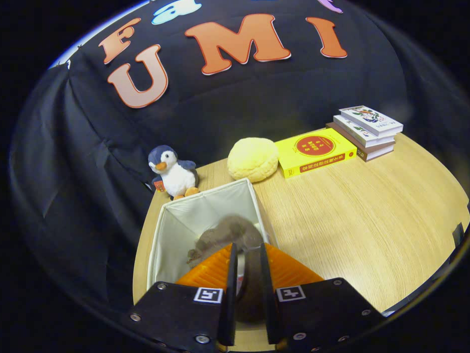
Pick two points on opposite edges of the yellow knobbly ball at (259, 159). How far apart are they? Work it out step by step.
True size ≈ 14.8 cm
Edges: (227, 159), (278, 159)
Apparent size = 278 - 227 = 51 px
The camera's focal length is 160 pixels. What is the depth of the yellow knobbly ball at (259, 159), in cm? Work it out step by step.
Distance from the camera = focal length * true size / apparent size = 160 * 14.8 / 51 = 46.4 cm
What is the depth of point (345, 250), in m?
0.27
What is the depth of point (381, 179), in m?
0.36
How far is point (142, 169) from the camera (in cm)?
80.0
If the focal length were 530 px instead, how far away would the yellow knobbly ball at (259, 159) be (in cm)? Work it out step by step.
Distance from the camera = focal length * true size / apparent size = 530 * 14.8 / 51 = 153.8 cm
